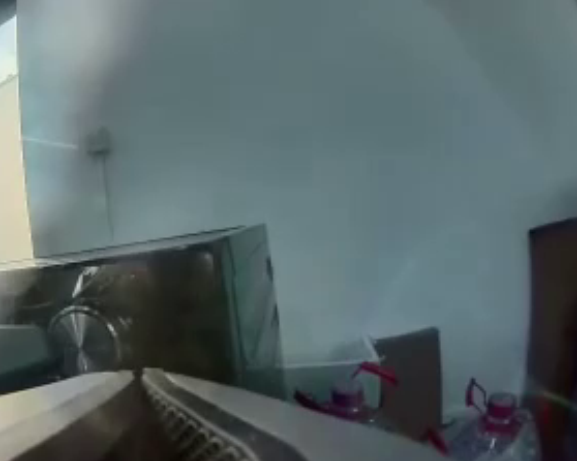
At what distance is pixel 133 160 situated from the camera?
94.9 cm

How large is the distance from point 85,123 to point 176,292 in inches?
42.04

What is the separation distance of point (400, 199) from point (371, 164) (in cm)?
13.1

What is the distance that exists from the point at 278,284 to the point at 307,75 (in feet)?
2.11

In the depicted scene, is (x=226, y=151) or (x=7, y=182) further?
(x=7, y=182)

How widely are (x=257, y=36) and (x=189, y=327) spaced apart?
1010mm

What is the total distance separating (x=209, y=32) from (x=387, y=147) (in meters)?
0.67

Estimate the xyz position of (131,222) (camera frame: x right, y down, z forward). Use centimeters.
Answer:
(-51.7, -2.7, 95.8)

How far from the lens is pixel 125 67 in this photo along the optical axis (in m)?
0.93

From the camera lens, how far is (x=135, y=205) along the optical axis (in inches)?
37.65

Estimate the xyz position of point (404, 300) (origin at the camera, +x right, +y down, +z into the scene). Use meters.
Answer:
(0.352, 0.205, 0.989)

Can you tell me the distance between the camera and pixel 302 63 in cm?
94.7

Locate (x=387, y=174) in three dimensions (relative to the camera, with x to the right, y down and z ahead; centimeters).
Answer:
(29.4, -15.9, 96.8)

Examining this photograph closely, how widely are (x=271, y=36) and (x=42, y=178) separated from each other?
3.284 ft

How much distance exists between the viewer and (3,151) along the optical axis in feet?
4.20

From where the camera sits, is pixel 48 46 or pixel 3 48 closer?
pixel 48 46

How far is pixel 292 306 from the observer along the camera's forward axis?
983mm

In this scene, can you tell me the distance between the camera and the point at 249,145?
3.136 ft

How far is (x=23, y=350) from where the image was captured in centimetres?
11.7

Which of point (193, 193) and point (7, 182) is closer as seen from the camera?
point (193, 193)

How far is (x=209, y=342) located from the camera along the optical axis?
0.688ft
